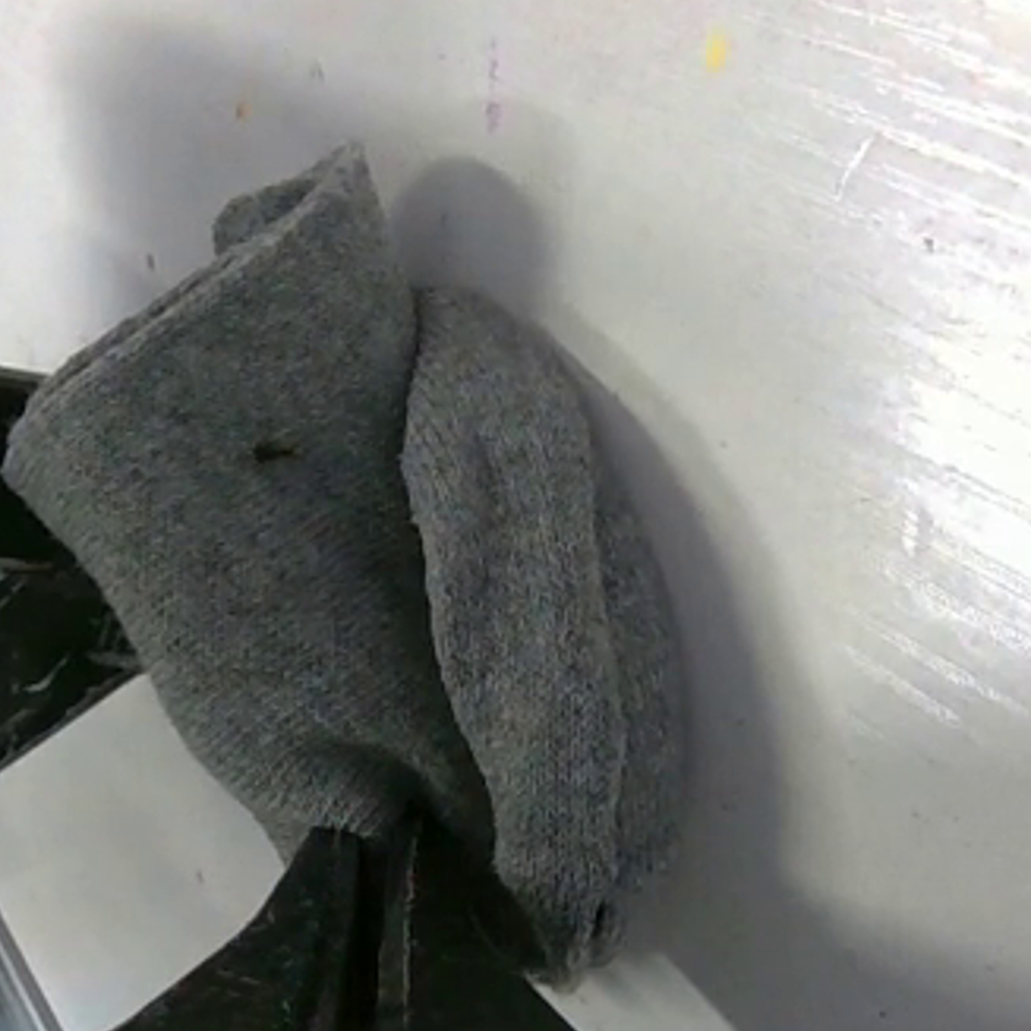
Teleop here, how wide is the grey sock @ (x=357, y=663) so I can set the jaws?
A) 7.8 cm
B) 16.7 cm
Answer: A
